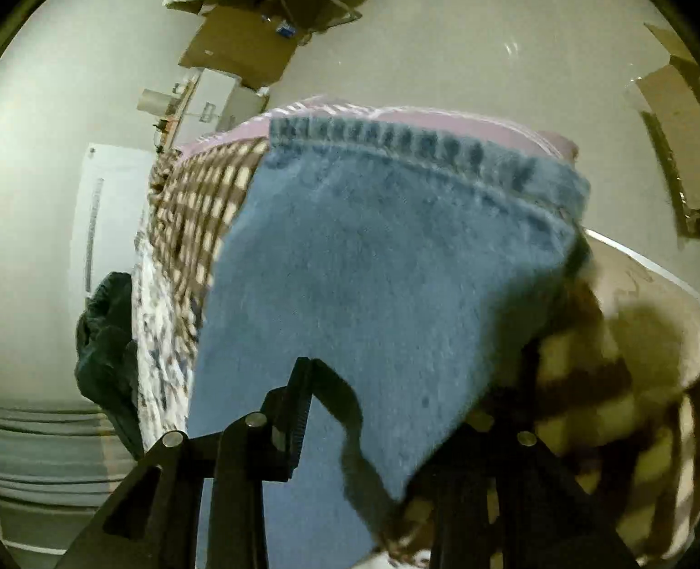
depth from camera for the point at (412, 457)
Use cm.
8.0 centimetres.

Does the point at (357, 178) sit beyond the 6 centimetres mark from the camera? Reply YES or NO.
YES.

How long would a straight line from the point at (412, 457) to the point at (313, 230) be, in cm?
11.3 centimetres.

